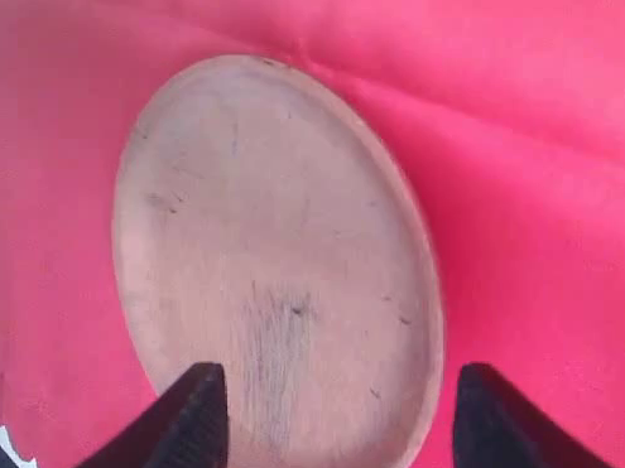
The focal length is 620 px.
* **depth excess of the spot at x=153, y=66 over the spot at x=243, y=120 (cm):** 4
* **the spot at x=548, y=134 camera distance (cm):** 14
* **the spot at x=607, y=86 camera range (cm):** 13
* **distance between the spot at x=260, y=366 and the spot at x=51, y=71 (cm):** 17
